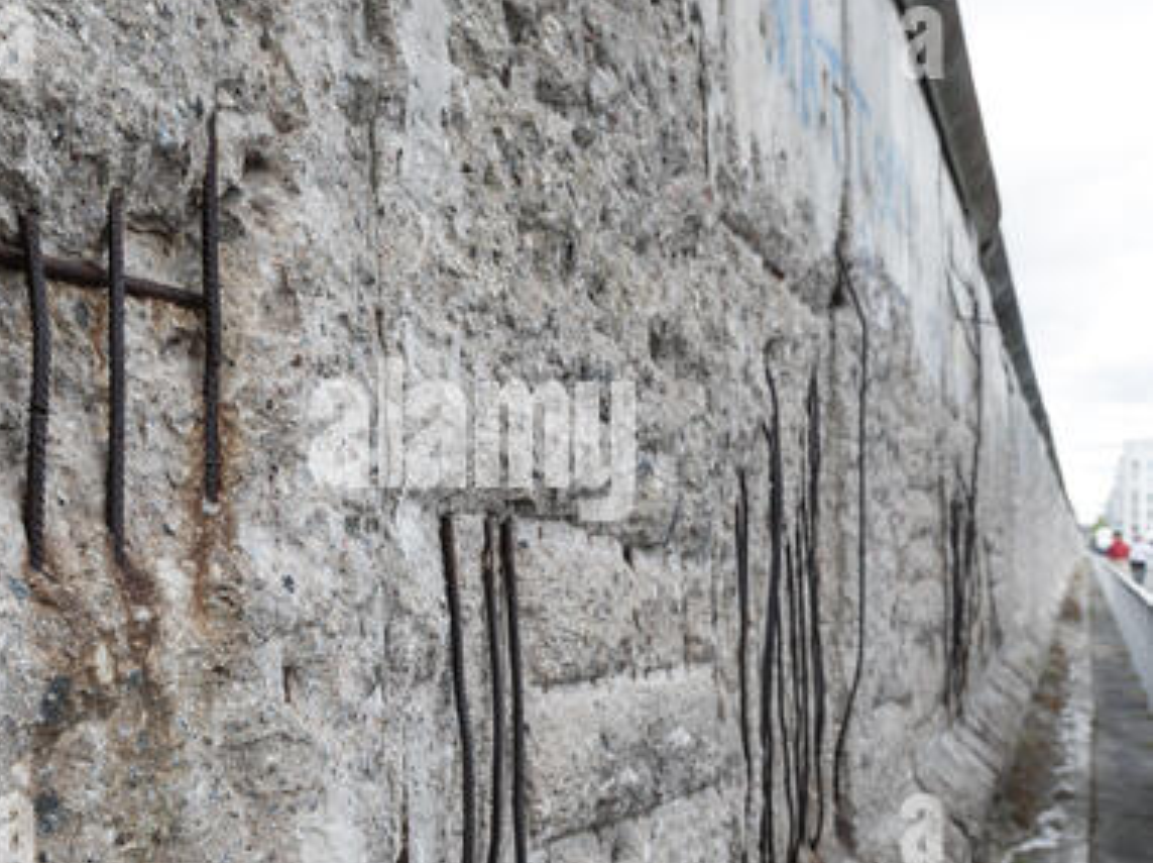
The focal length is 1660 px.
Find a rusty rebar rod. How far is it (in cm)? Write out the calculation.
Location: (213, 322)
Edge pixels: (213, 116), (213, 501)
Span in the image = 501 − 116 = 385 px
Physical span ≈ 29.0 cm
Distance = focal length × physical span ÷ span in the image = 1660 × 29.0 ÷ 385 = 125.0 cm
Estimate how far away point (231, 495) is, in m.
1.252
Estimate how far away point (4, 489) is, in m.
1.174
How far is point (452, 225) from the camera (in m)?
1.412
